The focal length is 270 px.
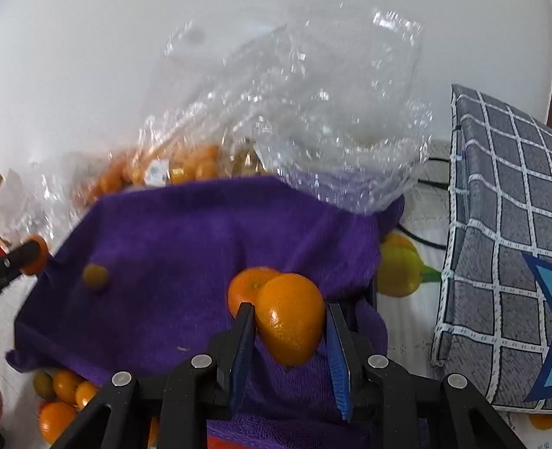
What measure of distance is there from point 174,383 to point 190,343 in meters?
0.111

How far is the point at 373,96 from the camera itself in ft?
0.635

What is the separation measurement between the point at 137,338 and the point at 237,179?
17.0 cm

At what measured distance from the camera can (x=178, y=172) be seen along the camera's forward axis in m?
0.329

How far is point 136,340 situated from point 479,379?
229 mm

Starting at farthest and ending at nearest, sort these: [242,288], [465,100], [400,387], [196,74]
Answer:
[196,74] → [465,100] → [242,288] → [400,387]

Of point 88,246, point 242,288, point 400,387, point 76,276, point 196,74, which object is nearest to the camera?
point 400,387

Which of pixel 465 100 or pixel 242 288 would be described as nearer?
pixel 242 288

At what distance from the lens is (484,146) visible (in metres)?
0.182

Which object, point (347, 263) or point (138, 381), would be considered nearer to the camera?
point (138, 381)

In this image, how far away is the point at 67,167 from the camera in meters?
0.336

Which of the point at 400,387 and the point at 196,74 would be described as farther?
the point at 196,74

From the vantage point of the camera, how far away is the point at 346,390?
67mm

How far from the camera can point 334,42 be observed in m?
0.290

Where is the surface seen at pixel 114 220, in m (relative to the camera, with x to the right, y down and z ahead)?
(-0.206, -0.009, 0.298)

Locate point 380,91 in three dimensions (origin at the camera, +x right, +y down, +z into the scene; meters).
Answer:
(0.082, -0.108, 0.184)

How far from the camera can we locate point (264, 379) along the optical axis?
13.5 centimetres

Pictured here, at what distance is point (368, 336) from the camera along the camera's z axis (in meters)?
0.120

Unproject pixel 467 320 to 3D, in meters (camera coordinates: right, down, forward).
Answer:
(0.111, 0.054, 0.118)

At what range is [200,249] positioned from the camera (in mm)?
238

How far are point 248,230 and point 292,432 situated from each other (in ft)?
0.581

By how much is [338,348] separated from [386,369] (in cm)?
2.1

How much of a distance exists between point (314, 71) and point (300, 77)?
0.016 metres
